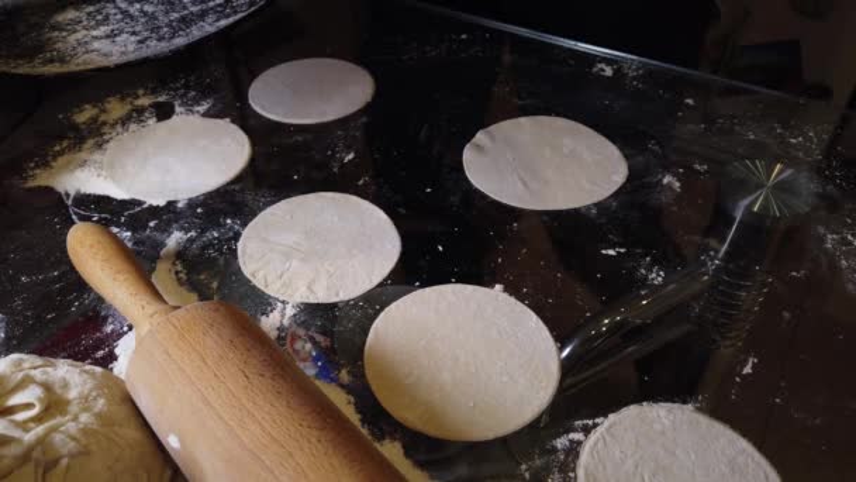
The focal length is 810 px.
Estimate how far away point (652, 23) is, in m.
0.688
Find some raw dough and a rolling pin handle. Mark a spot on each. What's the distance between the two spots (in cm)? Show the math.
Raw dough: pixel (462, 362), depth: about 48.5 cm
Rolling pin handle: pixel (116, 275), depth: about 44.3 cm
Offset across the image: about 20.0 cm
Depth offset = 48.5 - 44.3 = 4.2 cm
Total distance = sqrt(offset across the image^2 + depth offset^2) = sqrt(20.0^2 + 4.2^2) = 20.4 cm
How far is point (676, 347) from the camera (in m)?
0.506
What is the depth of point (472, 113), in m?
0.682
